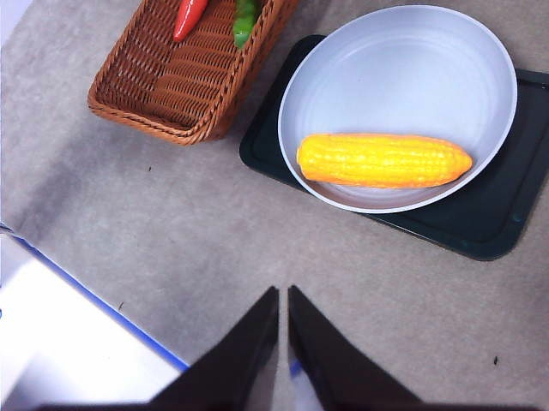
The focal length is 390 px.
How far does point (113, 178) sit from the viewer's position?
1.559 feet

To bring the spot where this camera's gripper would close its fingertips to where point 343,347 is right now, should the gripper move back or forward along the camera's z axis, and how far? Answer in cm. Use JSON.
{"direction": "back", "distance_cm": 4.1}

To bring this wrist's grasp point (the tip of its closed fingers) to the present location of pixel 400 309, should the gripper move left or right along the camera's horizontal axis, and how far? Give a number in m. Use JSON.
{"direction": "right", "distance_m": 0.092}

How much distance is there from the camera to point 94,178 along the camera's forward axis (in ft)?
1.603

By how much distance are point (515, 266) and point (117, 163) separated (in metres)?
0.433

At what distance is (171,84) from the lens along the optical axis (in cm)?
47.9

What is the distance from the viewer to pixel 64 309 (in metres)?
0.436

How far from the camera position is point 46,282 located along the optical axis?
1.509 feet

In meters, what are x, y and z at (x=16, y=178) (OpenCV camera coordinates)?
(-0.376, -0.037, 0.552)

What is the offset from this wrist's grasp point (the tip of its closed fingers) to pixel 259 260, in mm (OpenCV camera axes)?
(-22, 24, 240)

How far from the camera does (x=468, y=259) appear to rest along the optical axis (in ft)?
0.968

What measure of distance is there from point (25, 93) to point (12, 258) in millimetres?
281

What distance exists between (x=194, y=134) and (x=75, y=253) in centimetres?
22.3

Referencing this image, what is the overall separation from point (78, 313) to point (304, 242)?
26.8cm

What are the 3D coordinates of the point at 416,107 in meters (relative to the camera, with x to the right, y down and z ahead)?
(0.120, -0.087, 0.346)

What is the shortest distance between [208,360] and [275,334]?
2.8 cm

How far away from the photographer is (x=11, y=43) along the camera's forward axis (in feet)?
2.273

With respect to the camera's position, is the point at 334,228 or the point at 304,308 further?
the point at 334,228

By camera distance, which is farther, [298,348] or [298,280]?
[298,280]

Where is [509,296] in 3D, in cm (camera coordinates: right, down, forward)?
(16.2, 6.6, 27.7)

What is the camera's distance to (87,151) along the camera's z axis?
20.15 inches

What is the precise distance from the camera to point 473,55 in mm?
330

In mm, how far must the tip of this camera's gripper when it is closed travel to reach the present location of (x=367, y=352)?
209

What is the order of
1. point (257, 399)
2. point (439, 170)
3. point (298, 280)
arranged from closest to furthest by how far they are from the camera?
1. point (257, 399)
2. point (439, 170)
3. point (298, 280)

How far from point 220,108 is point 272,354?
11.97 inches

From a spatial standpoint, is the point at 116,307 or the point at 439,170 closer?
the point at 439,170

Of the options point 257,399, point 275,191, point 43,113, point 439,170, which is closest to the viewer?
point 257,399
